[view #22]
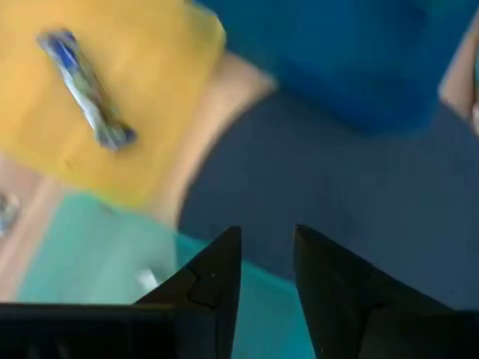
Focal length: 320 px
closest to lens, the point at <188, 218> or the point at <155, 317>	the point at <155, 317>
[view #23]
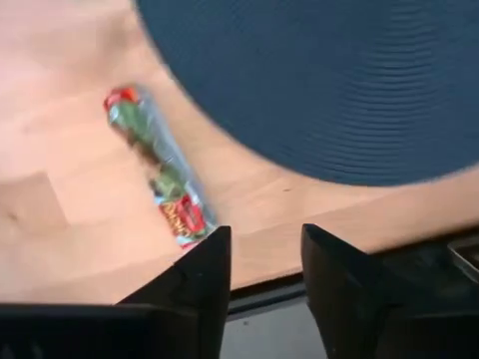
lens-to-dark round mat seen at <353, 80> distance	24.4 cm
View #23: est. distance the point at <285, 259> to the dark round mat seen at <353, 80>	15.4 cm
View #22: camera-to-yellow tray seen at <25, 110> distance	31.6 cm
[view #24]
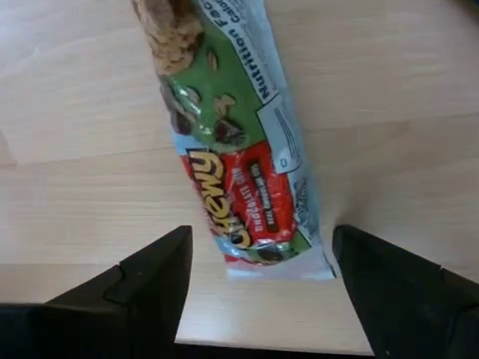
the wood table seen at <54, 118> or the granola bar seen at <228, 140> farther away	the wood table
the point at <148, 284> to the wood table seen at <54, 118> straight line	7.0 cm
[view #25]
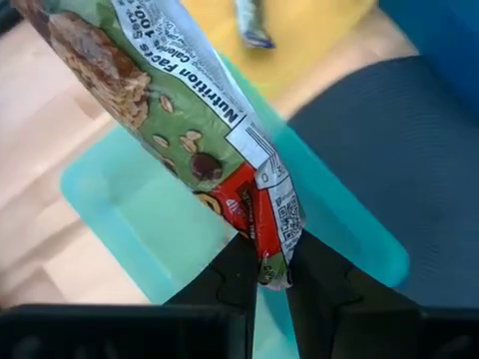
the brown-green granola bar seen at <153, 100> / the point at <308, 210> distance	28.1 cm
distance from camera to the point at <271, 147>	8.3 cm
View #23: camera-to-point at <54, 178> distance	24.3 cm
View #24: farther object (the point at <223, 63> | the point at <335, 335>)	the point at <335, 335>
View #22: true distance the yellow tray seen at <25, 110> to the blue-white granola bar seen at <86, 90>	7.4 cm
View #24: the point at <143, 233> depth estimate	11.5 cm
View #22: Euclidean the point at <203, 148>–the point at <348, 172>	16.1 cm
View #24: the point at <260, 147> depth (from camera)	7.7 cm
